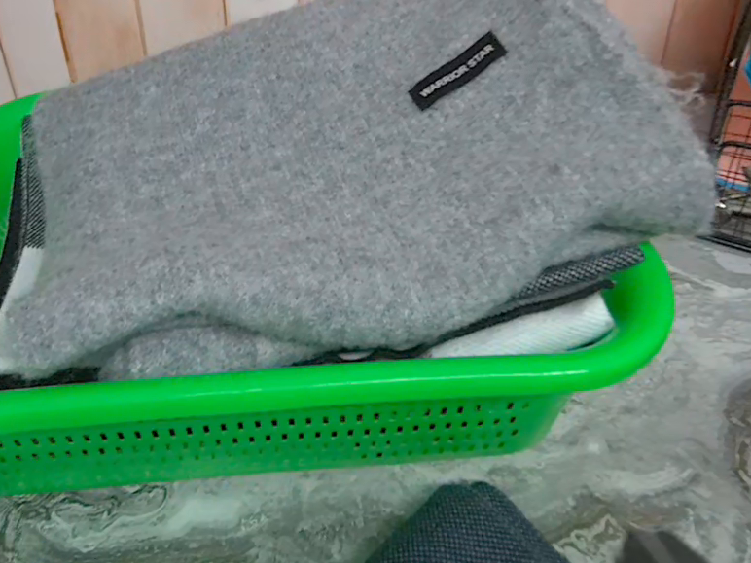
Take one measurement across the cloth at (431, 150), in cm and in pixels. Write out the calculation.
Actual size ≈ 27.4 cm
Edge pixels: (37, 278), (661, 77)
Size in the image = √((661 - 37)² + (278 - 77)²) = 656 px
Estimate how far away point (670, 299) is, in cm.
26.5
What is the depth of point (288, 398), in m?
0.237
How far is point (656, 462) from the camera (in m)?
0.313
